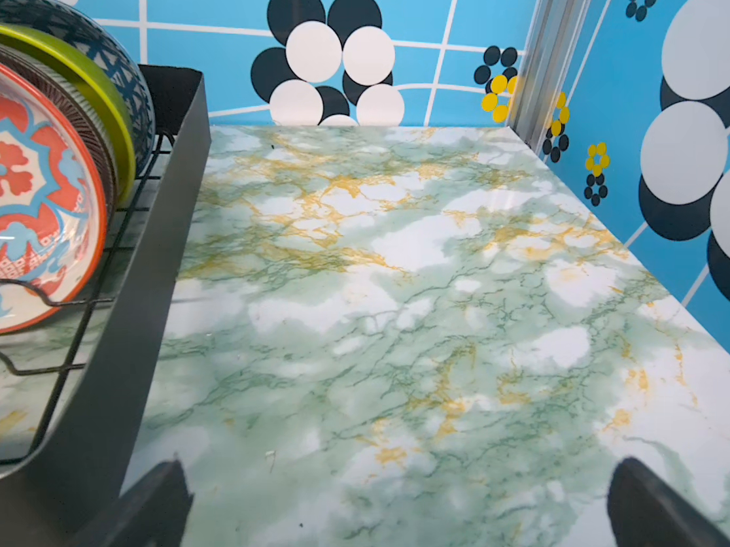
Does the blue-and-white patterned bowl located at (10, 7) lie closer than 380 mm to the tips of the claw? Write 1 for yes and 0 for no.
1

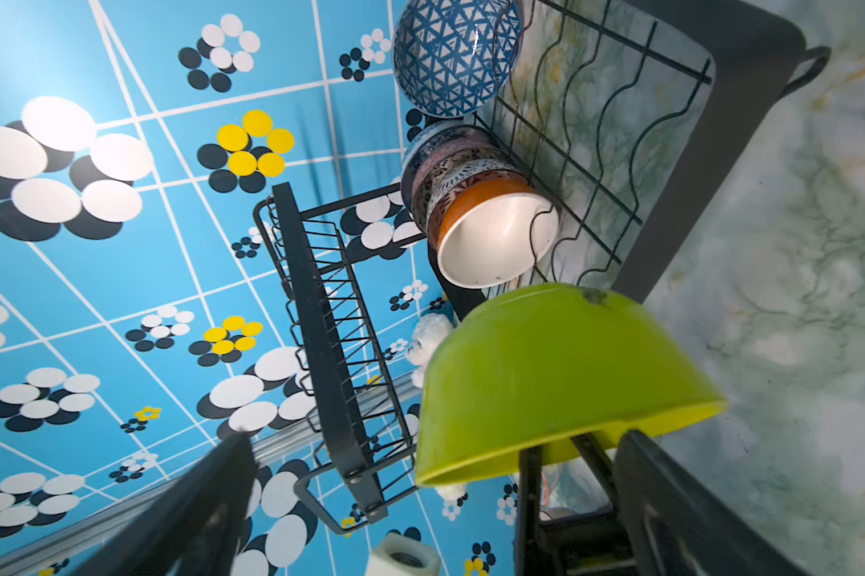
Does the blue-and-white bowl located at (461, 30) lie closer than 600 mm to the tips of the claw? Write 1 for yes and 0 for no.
1

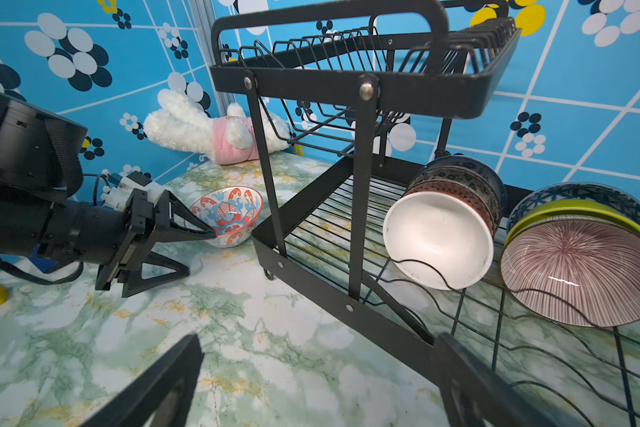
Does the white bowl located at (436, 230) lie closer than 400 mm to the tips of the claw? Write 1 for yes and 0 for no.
1

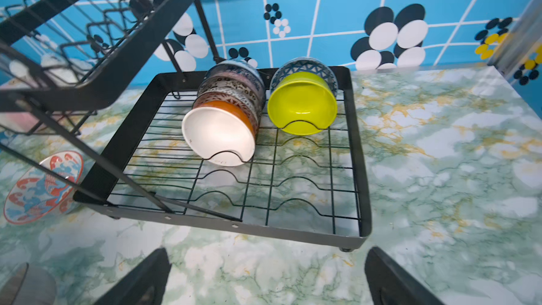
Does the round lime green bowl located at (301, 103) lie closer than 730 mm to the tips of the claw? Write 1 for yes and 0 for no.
1

